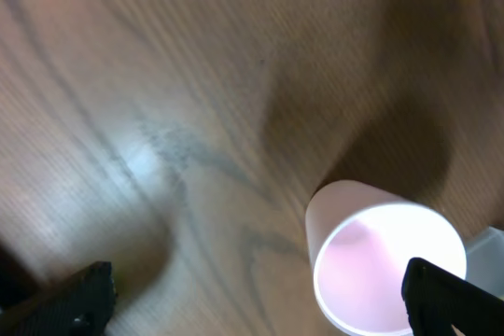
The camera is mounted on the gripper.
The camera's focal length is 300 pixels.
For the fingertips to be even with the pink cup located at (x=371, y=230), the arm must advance 112 millimeters.
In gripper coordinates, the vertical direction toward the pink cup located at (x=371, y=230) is down.
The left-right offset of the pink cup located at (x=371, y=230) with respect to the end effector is 90 millimeters to the right.
